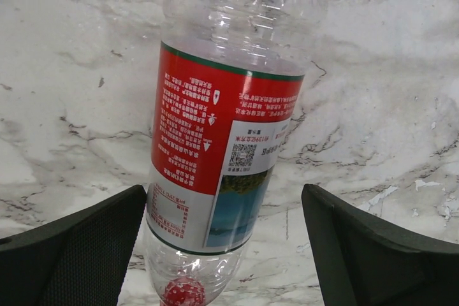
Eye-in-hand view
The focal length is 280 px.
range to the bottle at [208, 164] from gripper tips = 4.1 cm.
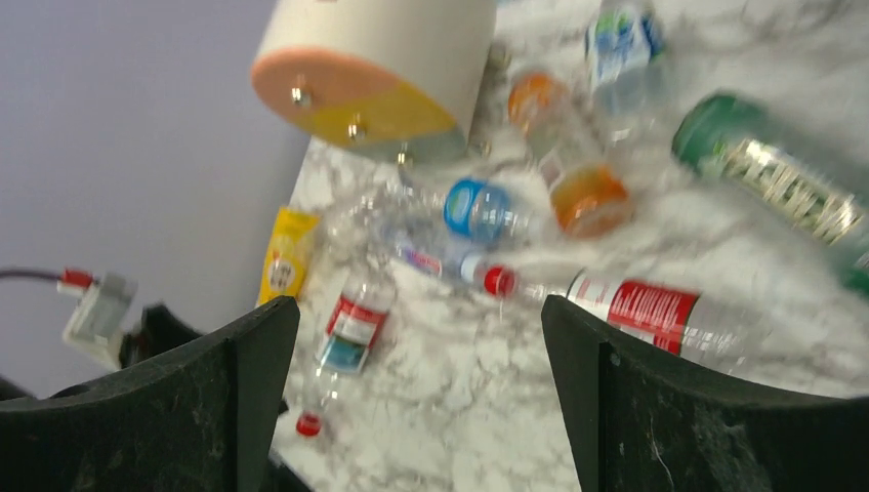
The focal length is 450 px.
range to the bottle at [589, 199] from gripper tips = 26.7 cm.
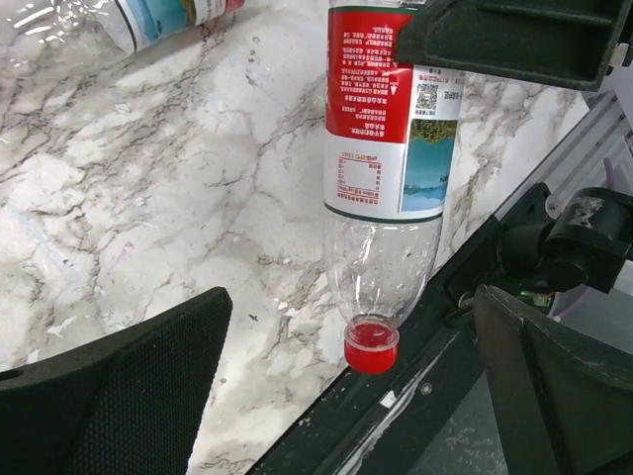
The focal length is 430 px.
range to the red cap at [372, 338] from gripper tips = 9.8 cm.
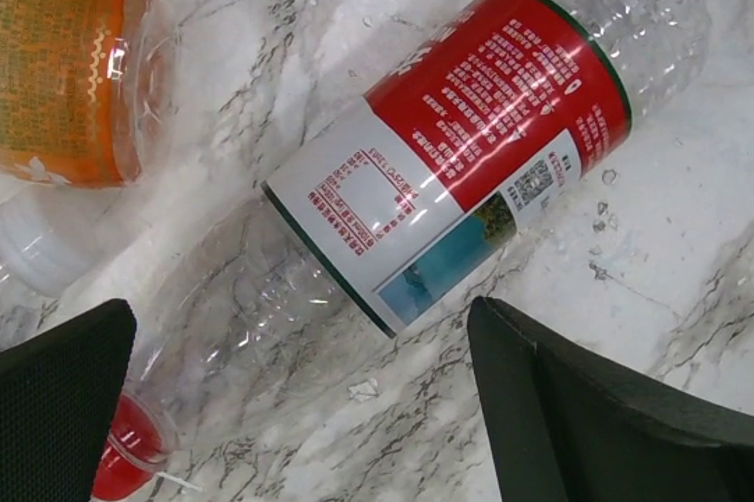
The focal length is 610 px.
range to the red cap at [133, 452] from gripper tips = 8.2 cm.
